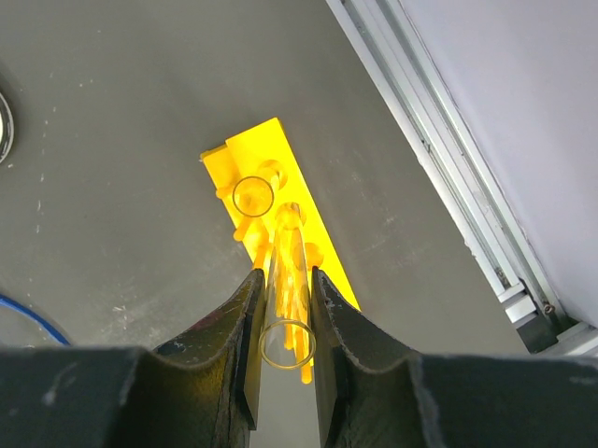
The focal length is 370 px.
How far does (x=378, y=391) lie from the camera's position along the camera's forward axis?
0.035 m

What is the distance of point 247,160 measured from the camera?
0.248 m

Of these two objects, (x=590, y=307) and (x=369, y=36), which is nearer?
(x=369, y=36)

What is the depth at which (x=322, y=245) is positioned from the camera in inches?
10.13

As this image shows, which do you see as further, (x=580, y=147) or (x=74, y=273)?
(x=74, y=273)

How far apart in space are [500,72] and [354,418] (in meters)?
0.317

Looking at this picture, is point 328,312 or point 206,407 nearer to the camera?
point 206,407

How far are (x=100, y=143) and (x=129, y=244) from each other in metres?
0.096

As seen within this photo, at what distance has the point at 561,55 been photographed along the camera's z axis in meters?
0.230

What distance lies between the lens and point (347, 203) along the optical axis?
13.81 inches

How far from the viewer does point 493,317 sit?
0.384 meters

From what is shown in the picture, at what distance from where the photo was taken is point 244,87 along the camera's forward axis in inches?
12.79

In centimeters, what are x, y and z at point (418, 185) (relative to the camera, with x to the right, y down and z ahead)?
(11.4, -4.0, 35.0)

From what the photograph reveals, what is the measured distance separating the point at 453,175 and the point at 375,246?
0.110m

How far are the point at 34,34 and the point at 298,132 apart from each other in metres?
0.240

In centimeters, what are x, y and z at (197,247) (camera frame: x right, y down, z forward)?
(-9.8, 2.0, 35.4)

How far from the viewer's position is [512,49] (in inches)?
10.19
